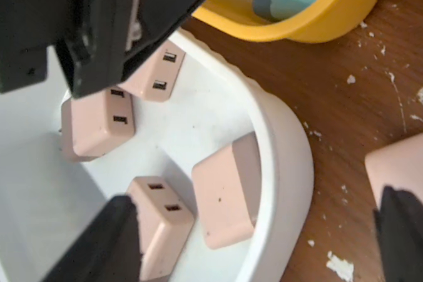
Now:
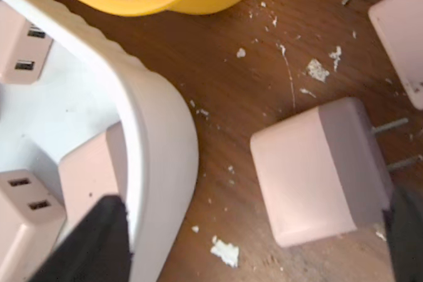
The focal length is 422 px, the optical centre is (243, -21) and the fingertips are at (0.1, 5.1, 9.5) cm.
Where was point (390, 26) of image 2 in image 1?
out of view
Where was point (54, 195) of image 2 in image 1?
[183, 200]
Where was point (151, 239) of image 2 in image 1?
[275, 249]
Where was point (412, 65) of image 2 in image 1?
out of view
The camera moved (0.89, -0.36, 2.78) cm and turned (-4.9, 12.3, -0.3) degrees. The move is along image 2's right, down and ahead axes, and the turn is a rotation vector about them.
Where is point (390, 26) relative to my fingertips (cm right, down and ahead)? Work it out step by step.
Match in image 1: out of view, so can't triangulate
Estimated depth ≈ 16.8 cm
Right of the camera = (x − centre x) × depth ÷ focal length = (390 − 243) × 16.8 ÷ 422 = 5.9 cm
Down from the camera = (y − centre y) × depth ÷ focal length = (26 − (-21)) × 16.8 ÷ 422 = 1.9 cm
From the fingertips = (right, down, depth) − fingertips = (5.9, 1.9, 16.8) − (0.1, 5.1, 9.5) = (5.8, -3.2, 7.3) cm
Between the fingers? no
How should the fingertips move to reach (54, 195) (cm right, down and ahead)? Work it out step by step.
Match in image 1: (183, 200)
Lens distortion: small
With the camera's turn undone = (183, 200) rotated by (4.9, -12.3, 0.3) degrees = (90, 166)
Shift in x = 90 − 54 = 36 px
Pixels from centre = 90 − 243 = -153 px
Depth = (focal length × move right − pixels from centre × move ahead) ÷ shift = (422 × 0.89 − (-153) × 2.78) ÷ 36 = (375.58 − (-425.34)) ÷ 36 = 800.92 ÷ 36 = 22.2 cm
Right of the camera ≈ -10.0 cm
Down from the camera ≈ 10.7 cm
From the fingertips = (right, down, depth) − fingertips = (-10.0, 10.7, 22.2) − (0.1, 5.1, 9.5) = (-10.1, 5.6, 12.7) cm
Between the fingers? no
